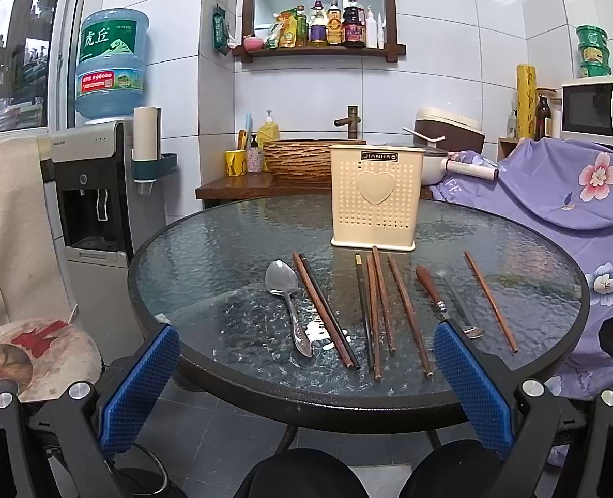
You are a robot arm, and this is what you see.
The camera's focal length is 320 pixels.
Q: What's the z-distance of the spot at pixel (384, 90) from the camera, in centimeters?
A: Depth: 126.7 centimeters.
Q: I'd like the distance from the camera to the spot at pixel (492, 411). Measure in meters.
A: Depth: 0.063 meters.
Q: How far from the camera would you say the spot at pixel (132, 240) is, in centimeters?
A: About 91.6 centimeters.
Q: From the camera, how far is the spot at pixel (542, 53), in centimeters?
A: Somewhere near 96.7 centimeters.
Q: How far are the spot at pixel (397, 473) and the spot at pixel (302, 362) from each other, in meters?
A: It comes to 0.774 meters.
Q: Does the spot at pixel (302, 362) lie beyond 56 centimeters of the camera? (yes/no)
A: No
